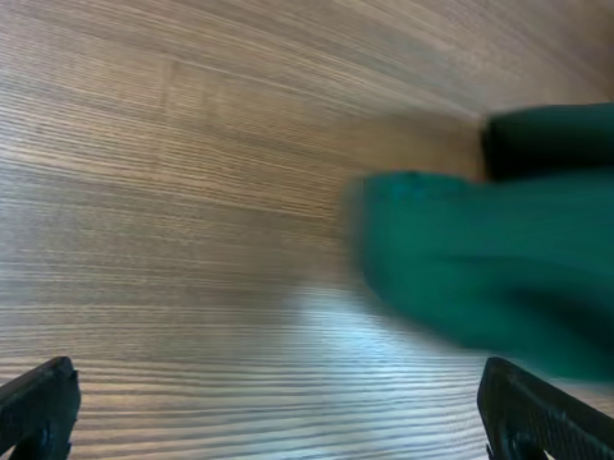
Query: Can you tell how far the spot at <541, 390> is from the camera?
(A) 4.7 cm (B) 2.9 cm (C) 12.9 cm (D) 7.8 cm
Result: D
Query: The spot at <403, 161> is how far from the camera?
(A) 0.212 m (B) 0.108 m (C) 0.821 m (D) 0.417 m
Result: D
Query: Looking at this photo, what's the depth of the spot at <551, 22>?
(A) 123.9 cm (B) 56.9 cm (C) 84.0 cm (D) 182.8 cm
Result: B
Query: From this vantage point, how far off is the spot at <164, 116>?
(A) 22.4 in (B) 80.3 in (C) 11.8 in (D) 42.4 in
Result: C
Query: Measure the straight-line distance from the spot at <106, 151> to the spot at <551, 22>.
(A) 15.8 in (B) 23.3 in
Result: B
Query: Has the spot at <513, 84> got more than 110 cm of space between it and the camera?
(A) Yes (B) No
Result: B
